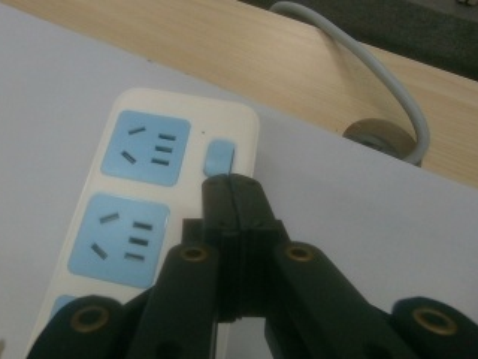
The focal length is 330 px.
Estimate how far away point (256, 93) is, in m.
0.22
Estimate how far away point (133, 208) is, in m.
0.14
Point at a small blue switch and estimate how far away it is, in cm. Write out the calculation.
Position in the image: (218, 157)
Edges: (207, 156), (232, 161)
Apparent span = sqrt((232 - 207)^2 + (161 - 156)^2) = 25 px
True span: about 1.1 cm
Distance = focal length * true span / apparent span = 330 * 1.1 / 25 = 14.5 cm
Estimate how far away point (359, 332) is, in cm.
5.0
